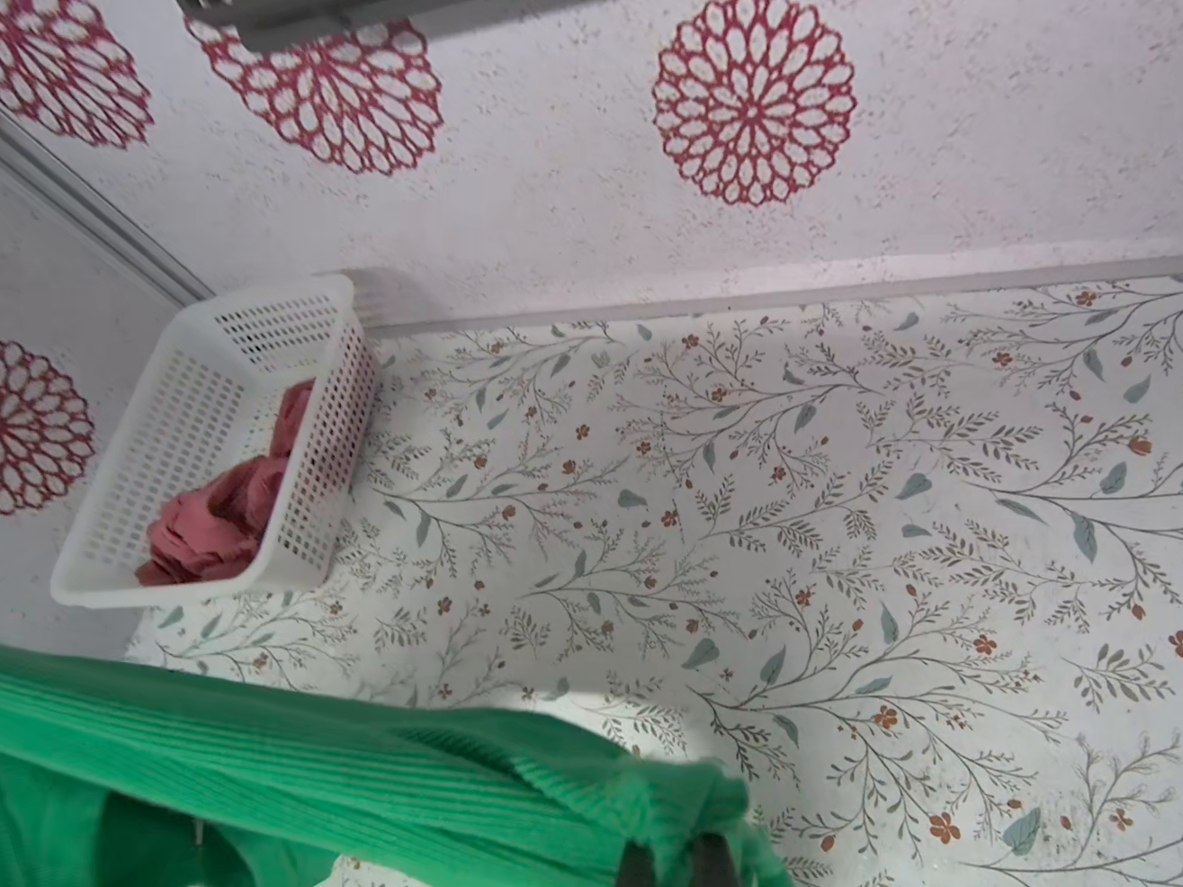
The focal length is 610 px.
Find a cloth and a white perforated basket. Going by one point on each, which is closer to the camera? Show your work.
Cloth: pixel (209, 530), depth ≈ 58.7 cm
White perforated basket: pixel (262, 339), depth ≈ 75.3 cm
Comparison: 58.7 < 75.3
Closer: cloth
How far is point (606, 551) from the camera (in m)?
0.57
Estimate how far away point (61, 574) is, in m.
0.58
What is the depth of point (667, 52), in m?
0.48
